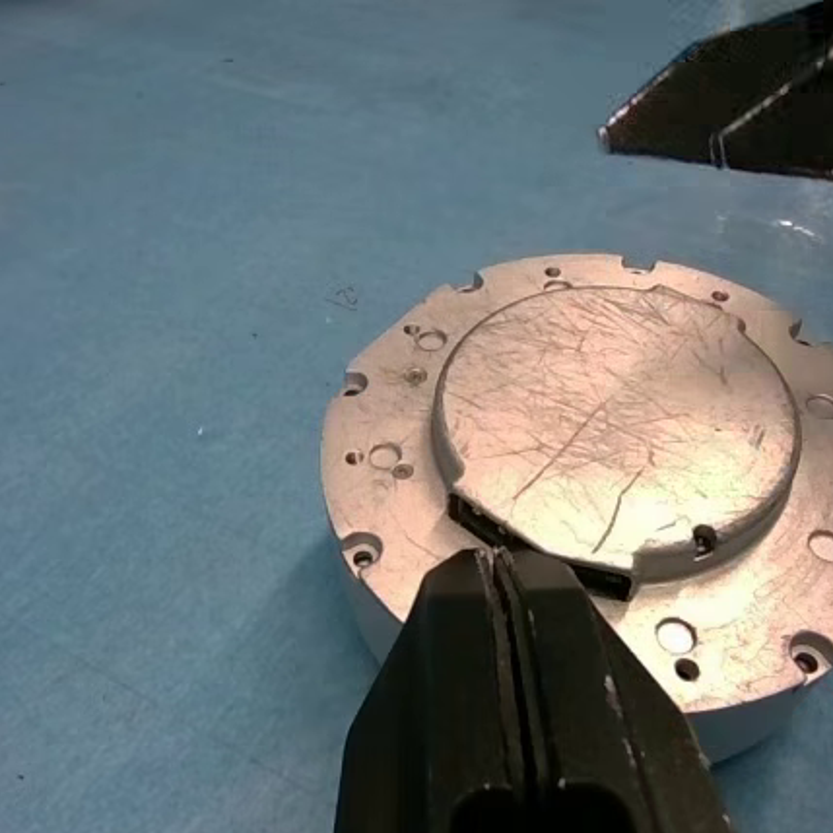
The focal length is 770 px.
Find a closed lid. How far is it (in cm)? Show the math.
Pixel: (612, 416)
Endpoints: (453, 355), (779, 506)
Size in the image = sqrt((779 - 453)^2 + (506 - 355)^2) = 359 px
Physical size: about 5.5 cm
Distance = focal length * physical size / size in the image = 770 * 5.5 / 359 = 11.8 cm
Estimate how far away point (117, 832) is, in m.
0.127
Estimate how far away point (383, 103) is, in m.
0.326
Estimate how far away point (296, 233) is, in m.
0.253
